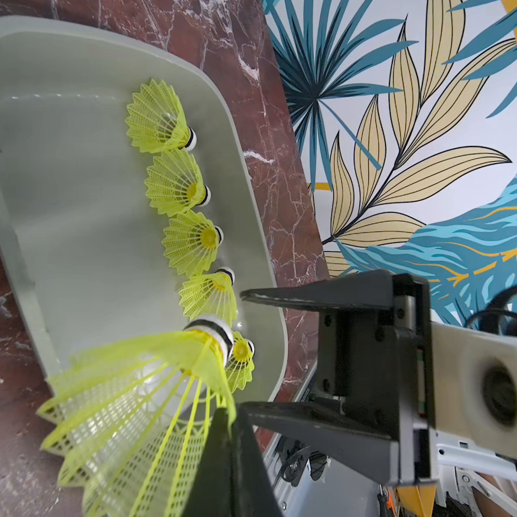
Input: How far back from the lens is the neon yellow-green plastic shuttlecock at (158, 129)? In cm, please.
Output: Depth: 30.3 centimetres.
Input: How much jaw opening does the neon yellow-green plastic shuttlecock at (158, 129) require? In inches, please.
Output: Just about 2.5 inches.
